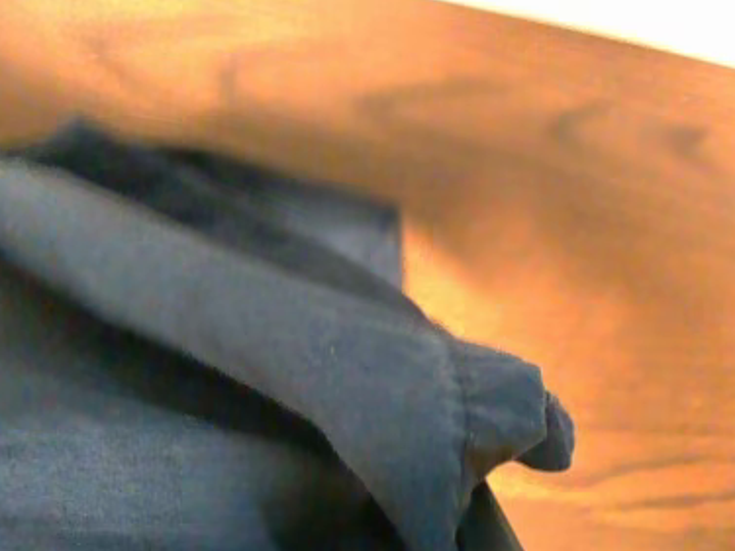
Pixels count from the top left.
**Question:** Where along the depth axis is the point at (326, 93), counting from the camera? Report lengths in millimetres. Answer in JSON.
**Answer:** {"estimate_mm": 451}

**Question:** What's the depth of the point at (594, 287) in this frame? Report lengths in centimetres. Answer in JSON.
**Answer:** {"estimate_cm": 42.2}

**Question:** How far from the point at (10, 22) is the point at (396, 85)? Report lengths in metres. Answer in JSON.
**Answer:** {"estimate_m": 0.268}

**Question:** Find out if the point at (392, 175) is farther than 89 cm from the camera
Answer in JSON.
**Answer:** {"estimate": false}

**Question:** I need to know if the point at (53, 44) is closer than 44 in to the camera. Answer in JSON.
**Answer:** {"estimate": true}

